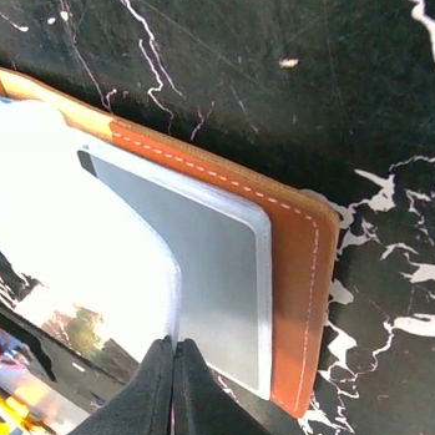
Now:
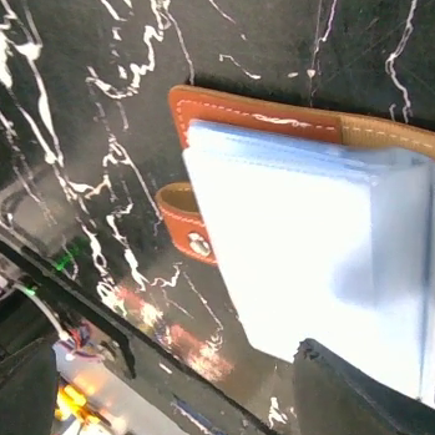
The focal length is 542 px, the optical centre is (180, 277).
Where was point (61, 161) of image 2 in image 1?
out of view
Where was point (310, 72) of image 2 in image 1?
[63, 15]
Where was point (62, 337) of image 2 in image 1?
out of view
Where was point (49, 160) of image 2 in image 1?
out of view
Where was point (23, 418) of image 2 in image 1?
on the gripper
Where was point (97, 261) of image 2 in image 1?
out of view
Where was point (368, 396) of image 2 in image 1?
on the gripper
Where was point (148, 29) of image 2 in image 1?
out of view
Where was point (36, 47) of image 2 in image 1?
out of view
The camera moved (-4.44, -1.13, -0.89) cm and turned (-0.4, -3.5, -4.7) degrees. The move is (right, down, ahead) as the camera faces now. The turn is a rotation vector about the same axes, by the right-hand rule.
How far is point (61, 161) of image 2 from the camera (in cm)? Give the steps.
Same point in image 1: out of view, so can't triangulate
Estimated depth ≈ 26.5 cm
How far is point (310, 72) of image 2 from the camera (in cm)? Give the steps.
Same point in image 1: (63, 15)
Lens distortion: small
With the camera's turn undone = (63, 15) rotated by (0.4, 3.5, 4.7) degrees = (119, 6)
Shift in x = 119 − 310 = -191 px
Pixels from centre = 119 − 180 = -61 px
Depth = (focal length × move right − pixels from centre × move ahead) ÷ shift = (542 × (-4.44) − (-61) × (-0.89)) ÷ (-191) = (-2406.48 − 54.29) ÷ (-191) = -2460.77 ÷ (-191) = 12.9 cm
